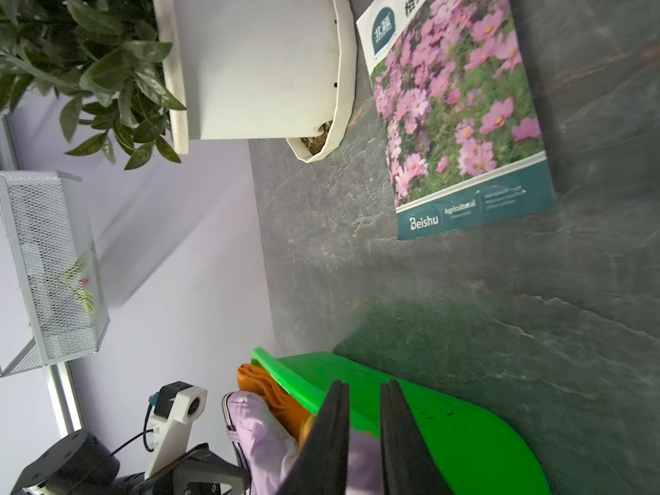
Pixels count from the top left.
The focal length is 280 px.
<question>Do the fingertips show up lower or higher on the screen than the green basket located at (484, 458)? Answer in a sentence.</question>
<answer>In the photo, the fingertips appear higher than the green basket located at (484, 458).</answer>
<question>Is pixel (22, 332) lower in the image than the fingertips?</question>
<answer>No.</answer>
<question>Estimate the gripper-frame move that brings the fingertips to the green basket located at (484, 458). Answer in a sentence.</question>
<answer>It's 3 in to the right, 3 in down and 1 in forward.</answer>
